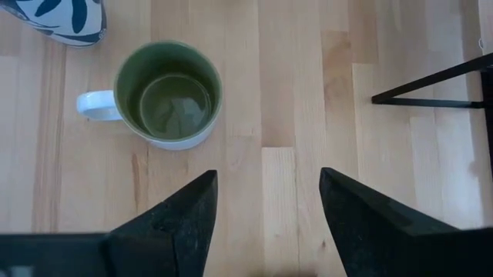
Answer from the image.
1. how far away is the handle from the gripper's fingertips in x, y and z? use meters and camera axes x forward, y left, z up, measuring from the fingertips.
(0.112, 0.142, 0.047)
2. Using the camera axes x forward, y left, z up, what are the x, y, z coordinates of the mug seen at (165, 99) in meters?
(0.306, 0.097, 0.048)
